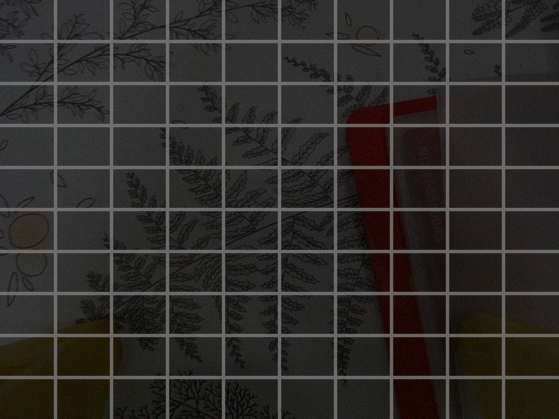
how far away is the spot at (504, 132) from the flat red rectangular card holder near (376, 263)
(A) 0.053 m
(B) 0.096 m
(A) 0.053 m

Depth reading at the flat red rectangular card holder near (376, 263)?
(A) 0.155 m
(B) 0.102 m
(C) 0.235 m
(B) 0.102 m

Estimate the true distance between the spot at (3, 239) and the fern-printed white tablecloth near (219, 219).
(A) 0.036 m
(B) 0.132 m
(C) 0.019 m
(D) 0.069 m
(D) 0.069 m

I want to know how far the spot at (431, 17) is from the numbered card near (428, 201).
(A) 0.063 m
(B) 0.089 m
(A) 0.063 m

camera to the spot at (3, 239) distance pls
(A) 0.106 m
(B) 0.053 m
(A) 0.106 m

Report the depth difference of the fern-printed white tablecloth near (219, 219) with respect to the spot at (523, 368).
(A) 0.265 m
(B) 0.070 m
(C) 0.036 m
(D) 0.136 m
(C) 0.036 m

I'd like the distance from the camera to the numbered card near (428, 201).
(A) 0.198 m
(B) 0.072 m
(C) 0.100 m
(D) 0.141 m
(C) 0.100 m

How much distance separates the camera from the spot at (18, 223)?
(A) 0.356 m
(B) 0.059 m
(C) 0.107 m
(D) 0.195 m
(C) 0.107 m

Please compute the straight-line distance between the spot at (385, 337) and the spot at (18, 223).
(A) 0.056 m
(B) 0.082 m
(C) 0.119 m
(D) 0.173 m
(C) 0.119 m

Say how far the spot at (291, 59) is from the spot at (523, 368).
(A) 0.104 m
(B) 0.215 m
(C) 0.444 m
(A) 0.104 m

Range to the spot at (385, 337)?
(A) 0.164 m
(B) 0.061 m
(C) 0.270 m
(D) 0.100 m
(D) 0.100 m

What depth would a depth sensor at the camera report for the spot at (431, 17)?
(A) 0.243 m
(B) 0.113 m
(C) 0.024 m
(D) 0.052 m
(B) 0.113 m

